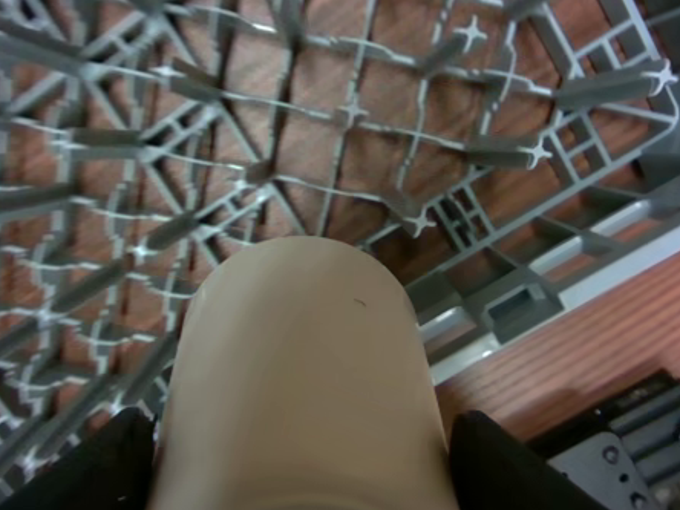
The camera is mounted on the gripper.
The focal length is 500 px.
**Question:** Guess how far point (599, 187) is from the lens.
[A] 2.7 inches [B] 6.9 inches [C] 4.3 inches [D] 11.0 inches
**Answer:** [D] 11.0 inches

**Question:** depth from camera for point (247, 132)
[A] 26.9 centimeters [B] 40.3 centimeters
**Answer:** [A] 26.9 centimeters

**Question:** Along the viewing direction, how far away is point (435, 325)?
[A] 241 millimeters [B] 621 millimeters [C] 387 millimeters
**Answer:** [A] 241 millimeters

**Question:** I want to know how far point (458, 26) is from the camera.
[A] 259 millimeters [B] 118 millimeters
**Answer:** [A] 259 millimeters

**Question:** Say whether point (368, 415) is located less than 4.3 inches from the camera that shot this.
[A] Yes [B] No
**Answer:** [A] Yes

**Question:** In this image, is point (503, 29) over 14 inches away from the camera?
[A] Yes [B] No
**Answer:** [B] No

